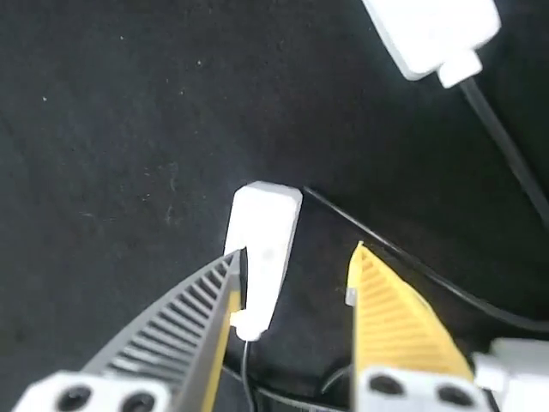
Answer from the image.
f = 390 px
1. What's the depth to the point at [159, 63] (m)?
0.156
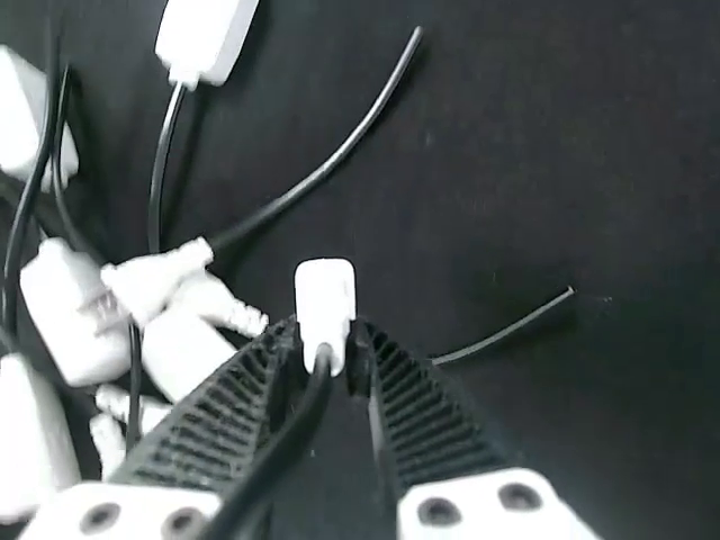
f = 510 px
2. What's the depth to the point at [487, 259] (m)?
0.208
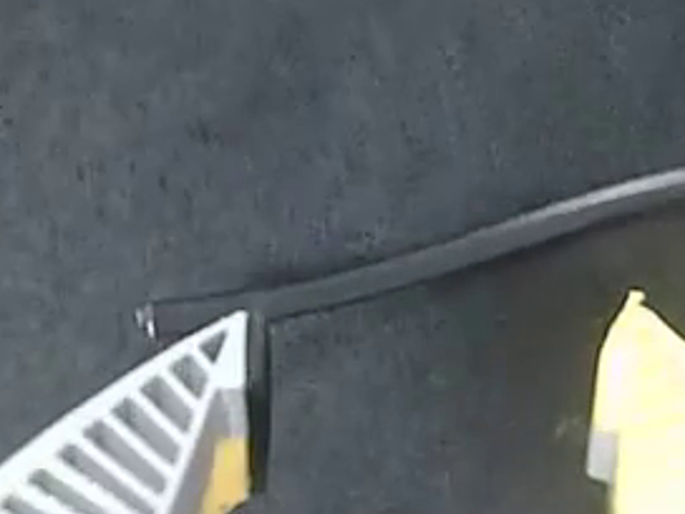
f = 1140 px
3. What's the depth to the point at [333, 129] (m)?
0.171
